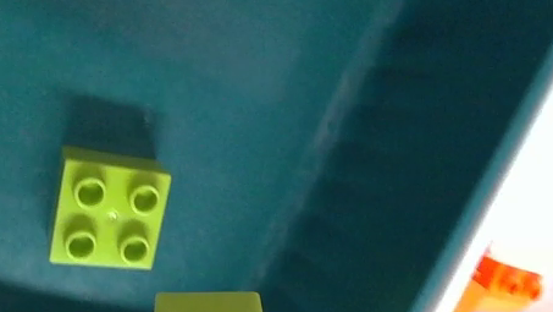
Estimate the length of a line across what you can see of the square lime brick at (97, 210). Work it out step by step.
True size ≈ 3.1 cm
Edges: (56, 205), (161, 220)
Size in the image = √((161 − 56)² + (220 − 205)²) = 106 px
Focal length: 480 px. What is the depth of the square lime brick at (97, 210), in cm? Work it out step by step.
Distance = focal length × true size ÷ size in the image = 480 × 3.1 ÷ 106 = 14.0 cm
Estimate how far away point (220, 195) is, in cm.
17.6
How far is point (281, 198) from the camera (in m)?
0.18
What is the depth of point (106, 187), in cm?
14.0
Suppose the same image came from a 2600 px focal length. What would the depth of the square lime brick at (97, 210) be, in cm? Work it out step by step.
Distance = focal length × true size ÷ size in the image = 2600 × 3.1 ÷ 106 = 76.0 cm
